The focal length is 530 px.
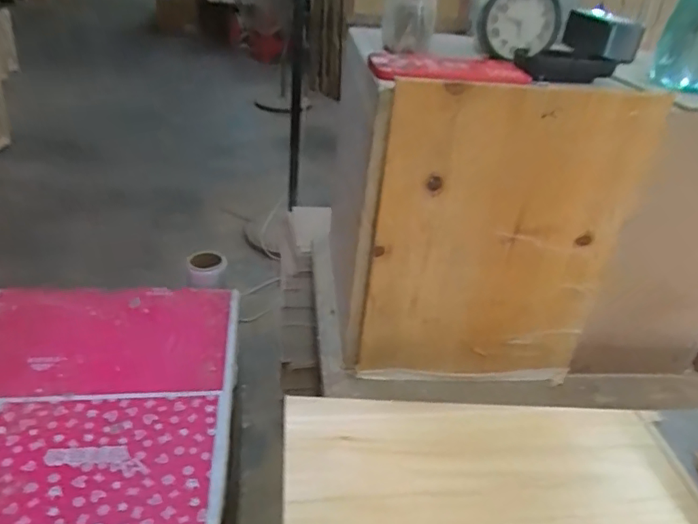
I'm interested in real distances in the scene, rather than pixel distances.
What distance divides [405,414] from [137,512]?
1.483 feet

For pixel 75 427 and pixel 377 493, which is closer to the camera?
pixel 377 493

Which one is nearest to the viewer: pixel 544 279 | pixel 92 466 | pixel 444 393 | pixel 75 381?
pixel 544 279

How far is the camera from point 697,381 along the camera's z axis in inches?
29.39

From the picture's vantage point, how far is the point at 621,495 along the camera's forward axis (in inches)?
21.43

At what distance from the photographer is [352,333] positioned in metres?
0.666

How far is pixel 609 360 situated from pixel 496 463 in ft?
0.868

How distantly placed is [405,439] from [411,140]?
1.035 feet

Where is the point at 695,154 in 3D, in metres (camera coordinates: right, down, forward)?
(0.365, -0.113, 0.563)

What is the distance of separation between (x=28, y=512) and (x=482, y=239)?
28.87 inches

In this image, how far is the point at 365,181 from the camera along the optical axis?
57.5cm

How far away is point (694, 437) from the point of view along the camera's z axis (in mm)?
629

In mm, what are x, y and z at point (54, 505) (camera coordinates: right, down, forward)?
(-423, 351, 770)

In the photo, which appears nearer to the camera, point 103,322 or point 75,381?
point 75,381

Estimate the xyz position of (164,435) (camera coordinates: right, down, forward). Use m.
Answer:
(-0.305, 0.286, 0.885)

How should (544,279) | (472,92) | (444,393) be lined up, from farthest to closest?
(444,393), (544,279), (472,92)

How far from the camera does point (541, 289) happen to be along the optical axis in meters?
0.639

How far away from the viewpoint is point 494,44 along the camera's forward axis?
0.655 m

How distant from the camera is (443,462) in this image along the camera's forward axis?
55.7cm

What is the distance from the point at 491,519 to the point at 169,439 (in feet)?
1.851

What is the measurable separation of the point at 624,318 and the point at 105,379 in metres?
0.871

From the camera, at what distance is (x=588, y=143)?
553 millimetres

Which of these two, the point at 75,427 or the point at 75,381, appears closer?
the point at 75,427
